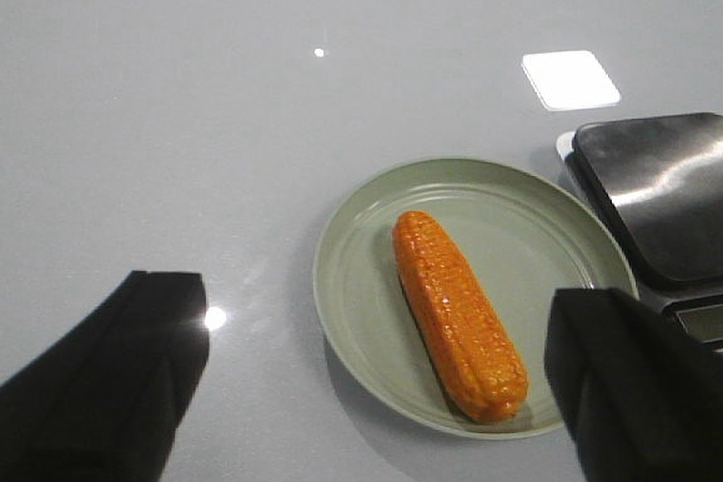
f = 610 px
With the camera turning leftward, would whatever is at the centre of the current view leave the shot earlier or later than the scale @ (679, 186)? later
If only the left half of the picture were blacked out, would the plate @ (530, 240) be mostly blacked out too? no
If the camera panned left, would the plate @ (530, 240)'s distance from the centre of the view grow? yes
